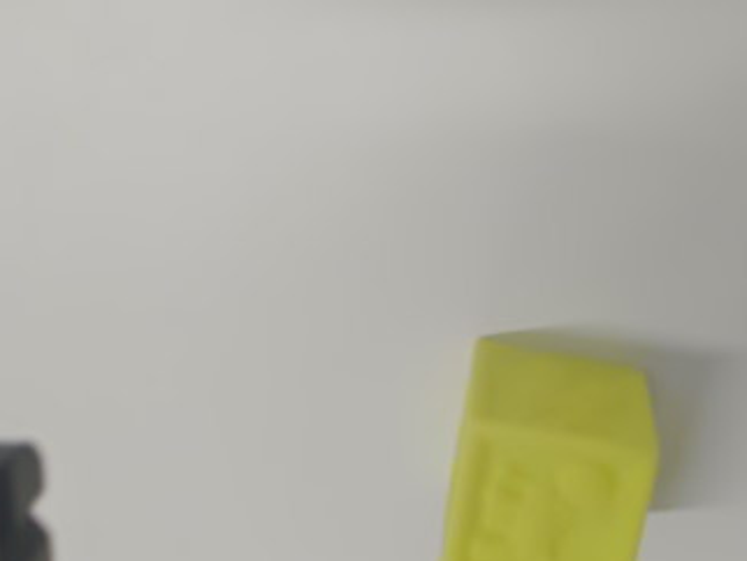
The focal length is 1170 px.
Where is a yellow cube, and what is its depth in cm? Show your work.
Position in the image: (557, 446)
Edge pixels: (455, 463), (649, 497)
Apparent size = √((649 − 455)² + (497 − 463)²) = 197 px
Real size ≈ 5.5 cm
Depth = focal length × real size / apparent size = 1170 × 5.5 / 197 = 32.7 cm
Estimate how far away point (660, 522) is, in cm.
38.5
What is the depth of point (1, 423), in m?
0.382
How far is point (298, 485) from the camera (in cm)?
38.5
